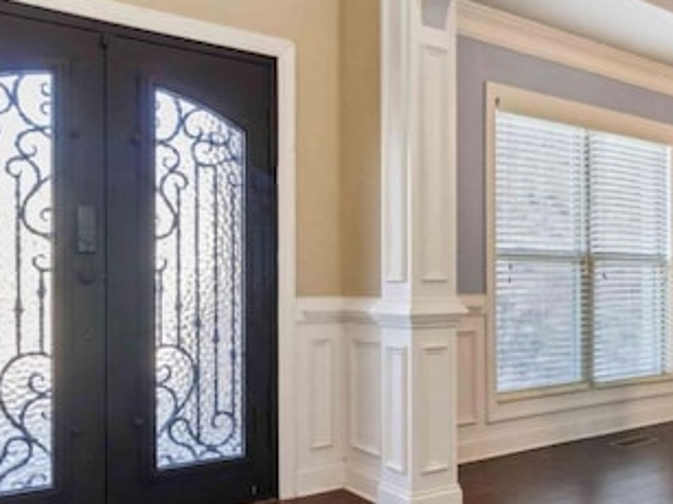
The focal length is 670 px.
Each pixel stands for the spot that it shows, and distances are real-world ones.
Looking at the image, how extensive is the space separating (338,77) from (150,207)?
1122mm

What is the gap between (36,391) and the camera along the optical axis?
252 cm

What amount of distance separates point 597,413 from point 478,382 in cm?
106

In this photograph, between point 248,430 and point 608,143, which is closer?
point 248,430

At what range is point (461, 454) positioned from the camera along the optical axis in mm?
3627

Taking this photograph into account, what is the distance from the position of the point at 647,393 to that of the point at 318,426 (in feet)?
8.66

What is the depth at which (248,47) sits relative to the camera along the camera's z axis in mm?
3033

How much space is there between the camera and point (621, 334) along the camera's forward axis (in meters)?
4.42

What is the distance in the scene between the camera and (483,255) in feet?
12.6

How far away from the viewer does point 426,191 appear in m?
2.78

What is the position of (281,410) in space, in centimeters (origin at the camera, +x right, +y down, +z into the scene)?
(-24, 72, 301)

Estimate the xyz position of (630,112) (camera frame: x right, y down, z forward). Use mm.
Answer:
(2001, -933, 4569)

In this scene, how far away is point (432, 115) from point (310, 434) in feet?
4.99

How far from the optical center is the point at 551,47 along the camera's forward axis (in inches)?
165

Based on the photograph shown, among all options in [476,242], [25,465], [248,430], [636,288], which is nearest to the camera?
[25,465]

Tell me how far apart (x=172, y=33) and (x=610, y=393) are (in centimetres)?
338

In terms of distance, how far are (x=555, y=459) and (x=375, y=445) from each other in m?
1.30

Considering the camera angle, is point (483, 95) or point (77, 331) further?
point (483, 95)

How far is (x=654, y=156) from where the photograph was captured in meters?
4.71

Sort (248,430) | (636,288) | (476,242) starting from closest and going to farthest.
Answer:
(248,430)
(476,242)
(636,288)

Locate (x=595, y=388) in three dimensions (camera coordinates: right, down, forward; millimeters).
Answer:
(1682, 891, 4206)

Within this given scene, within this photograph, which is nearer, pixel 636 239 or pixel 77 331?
pixel 77 331

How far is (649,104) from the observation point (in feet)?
15.4
